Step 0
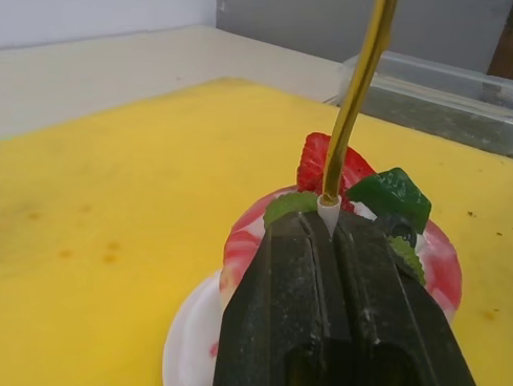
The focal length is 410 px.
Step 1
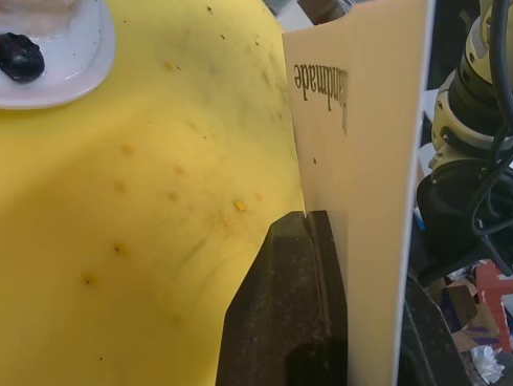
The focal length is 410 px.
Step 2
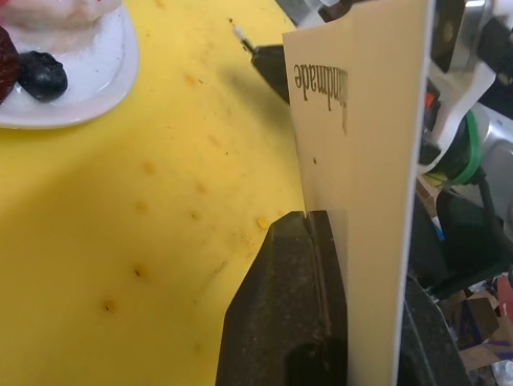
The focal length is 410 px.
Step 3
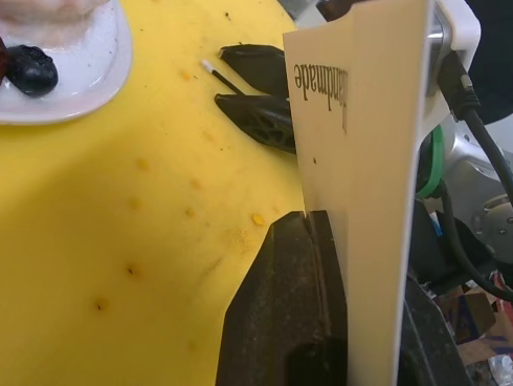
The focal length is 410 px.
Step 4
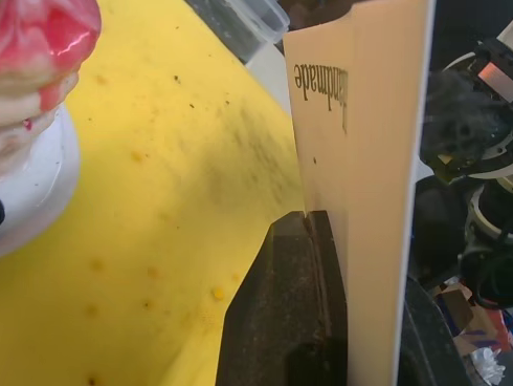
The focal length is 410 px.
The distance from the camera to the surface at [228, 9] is 0.407 meters.
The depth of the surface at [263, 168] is 0.312 meters.
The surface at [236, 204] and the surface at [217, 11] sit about 0.242 meters from each other.
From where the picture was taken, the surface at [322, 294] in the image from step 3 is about 0.061 meters away.
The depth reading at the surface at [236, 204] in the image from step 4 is 0.257 meters.
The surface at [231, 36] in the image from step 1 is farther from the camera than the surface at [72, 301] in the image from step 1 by 0.184 meters.
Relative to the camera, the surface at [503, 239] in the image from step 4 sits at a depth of 0.271 meters.
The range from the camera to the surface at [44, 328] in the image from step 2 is 0.102 meters.
